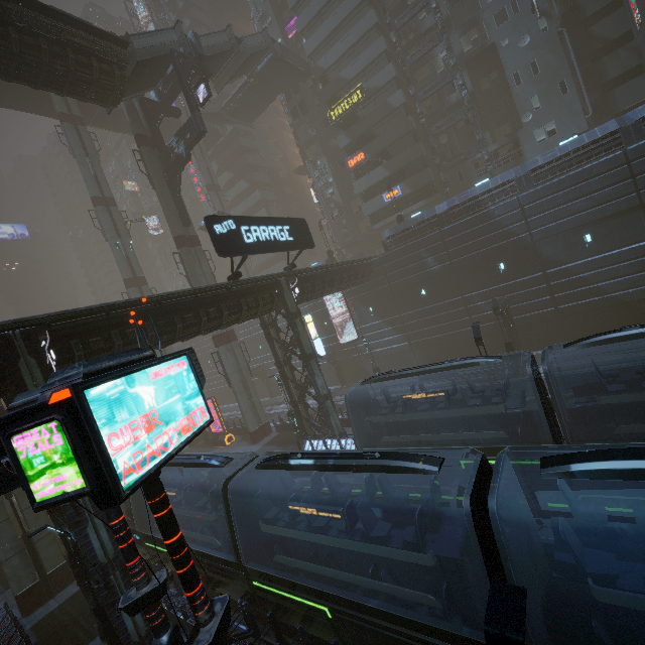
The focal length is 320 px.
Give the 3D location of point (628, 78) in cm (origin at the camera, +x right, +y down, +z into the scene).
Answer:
(2774, -2217, 2925)

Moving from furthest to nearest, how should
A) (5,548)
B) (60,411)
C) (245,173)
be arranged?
1. (245,173)
2. (5,548)
3. (60,411)

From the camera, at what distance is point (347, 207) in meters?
44.8

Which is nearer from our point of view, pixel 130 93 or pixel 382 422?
pixel 382 422

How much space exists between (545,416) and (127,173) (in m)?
88.7

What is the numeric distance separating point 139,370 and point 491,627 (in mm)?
5244

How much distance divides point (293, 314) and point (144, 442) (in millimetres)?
17803

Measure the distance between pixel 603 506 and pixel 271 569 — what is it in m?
8.98

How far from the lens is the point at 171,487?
14336 millimetres

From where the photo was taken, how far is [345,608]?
329 inches

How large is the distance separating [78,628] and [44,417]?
17105mm

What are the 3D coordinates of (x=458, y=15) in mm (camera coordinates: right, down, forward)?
(14067, -31848, 33469)

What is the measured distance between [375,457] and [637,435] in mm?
9641

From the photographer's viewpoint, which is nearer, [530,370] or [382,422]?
[530,370]

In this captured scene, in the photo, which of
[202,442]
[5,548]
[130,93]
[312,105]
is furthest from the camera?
[312,105]

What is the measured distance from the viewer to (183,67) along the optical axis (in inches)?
966

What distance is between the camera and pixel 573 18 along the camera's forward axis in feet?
98.1

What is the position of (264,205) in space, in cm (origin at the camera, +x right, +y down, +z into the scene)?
(-967, -1959, 5381)

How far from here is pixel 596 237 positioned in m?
22.2

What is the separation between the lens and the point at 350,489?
10109 millimetres

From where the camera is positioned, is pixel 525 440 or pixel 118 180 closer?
pixel 525 440

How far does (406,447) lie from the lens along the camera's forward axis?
552 inches

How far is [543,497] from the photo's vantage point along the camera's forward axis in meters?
11.6
